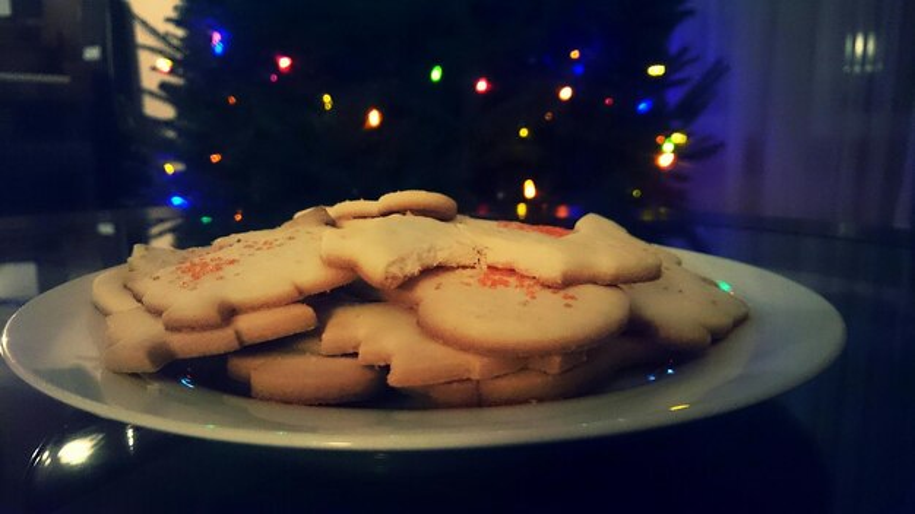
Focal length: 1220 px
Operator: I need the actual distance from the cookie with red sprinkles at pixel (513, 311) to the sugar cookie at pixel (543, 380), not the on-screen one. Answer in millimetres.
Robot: Approximately 24 mm
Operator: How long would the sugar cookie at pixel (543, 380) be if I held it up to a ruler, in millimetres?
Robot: Approximately 73 mm
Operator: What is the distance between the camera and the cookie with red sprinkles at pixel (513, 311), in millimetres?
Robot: Approximately 353 mm
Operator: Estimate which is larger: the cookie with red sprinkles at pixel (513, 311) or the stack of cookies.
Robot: The stack of cookies
